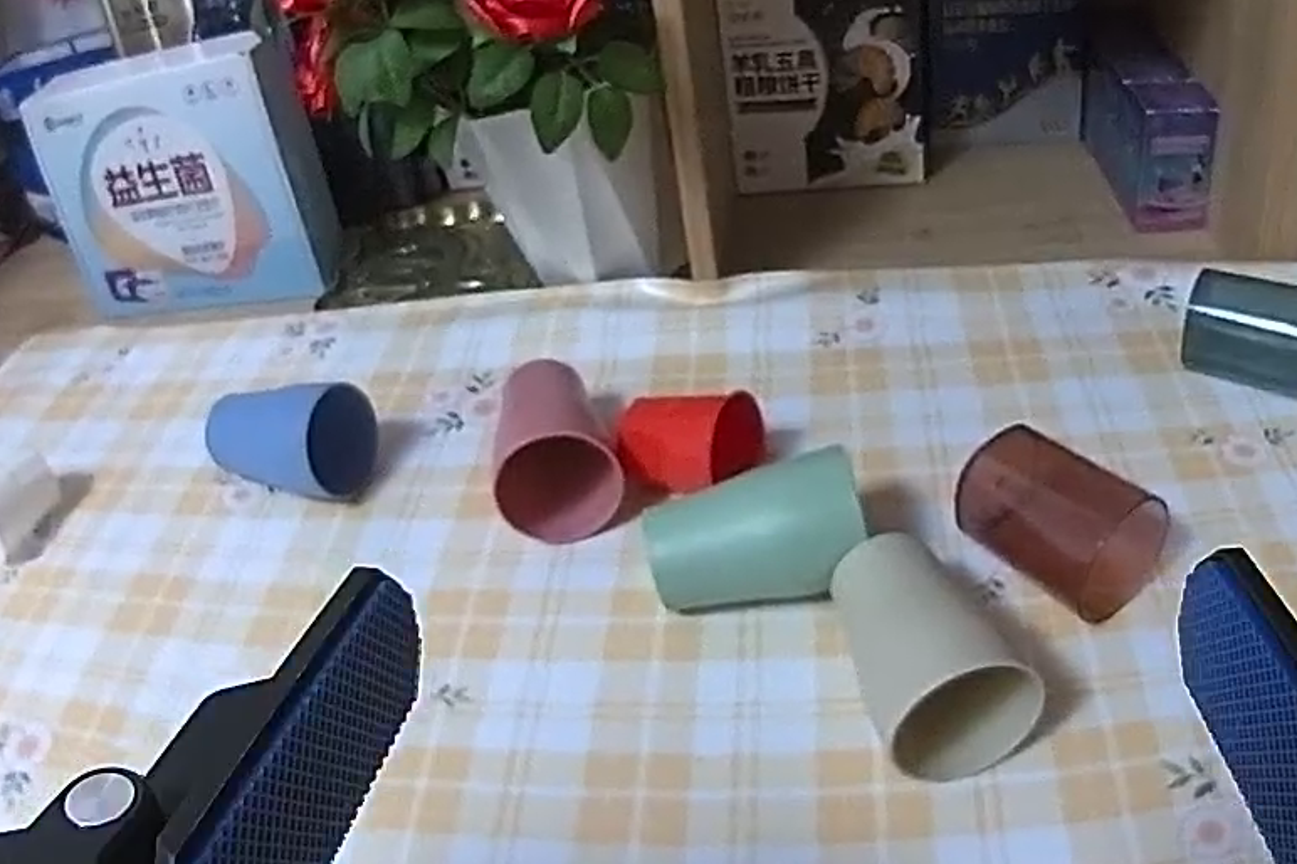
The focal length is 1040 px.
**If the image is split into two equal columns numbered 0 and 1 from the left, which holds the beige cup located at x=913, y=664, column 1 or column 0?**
column 1

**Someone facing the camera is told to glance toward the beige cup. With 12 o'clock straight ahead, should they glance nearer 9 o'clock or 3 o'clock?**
9 o'clock

